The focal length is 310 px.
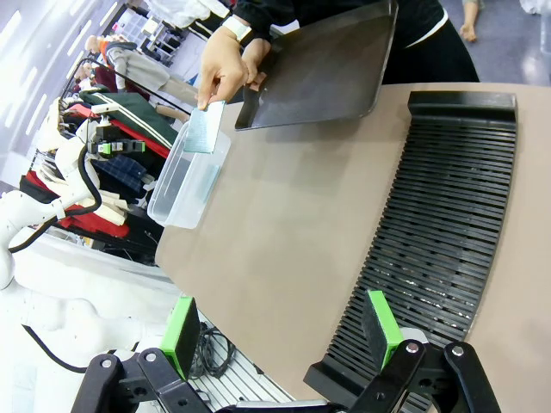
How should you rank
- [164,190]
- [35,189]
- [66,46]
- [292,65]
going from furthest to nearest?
1. [66,46]
2. [35,189]
3. [164,190]
4. [292,65]

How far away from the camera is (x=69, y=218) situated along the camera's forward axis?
1792 millimetres

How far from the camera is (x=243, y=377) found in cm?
75.1

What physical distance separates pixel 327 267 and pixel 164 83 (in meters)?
3.14

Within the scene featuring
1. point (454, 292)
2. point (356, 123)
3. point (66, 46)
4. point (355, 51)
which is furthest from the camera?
point (66, 46)

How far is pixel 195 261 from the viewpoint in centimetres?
83.5

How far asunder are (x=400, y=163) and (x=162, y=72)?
10.307 feet

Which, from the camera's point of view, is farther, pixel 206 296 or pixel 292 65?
pixel 206 296

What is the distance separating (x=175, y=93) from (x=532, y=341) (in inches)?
138.18

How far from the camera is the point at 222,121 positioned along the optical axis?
1017 mm

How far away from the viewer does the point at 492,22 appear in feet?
4.16

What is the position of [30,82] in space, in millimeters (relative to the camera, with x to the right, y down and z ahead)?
(-4260, -2272, 3821)

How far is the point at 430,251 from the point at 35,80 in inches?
247.21

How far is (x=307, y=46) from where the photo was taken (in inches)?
24.83

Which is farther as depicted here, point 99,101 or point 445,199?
point 99,101

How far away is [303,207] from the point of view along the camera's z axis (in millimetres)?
608

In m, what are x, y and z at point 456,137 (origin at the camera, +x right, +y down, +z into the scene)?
(0.266, -0.112, 0.397)

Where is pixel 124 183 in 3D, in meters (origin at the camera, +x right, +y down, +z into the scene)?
(-0.980, -0.190, 1.842)

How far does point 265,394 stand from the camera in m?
0.68

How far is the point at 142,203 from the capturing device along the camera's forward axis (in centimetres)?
201.2

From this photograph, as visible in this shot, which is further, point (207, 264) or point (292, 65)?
point (207, 264)

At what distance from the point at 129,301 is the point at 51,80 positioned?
558.6cm

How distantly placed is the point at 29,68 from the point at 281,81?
5352 mm
